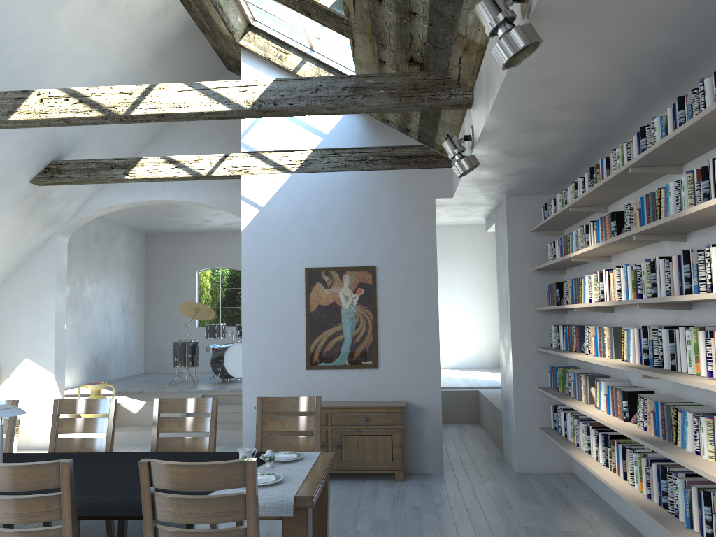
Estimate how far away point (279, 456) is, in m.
3.583
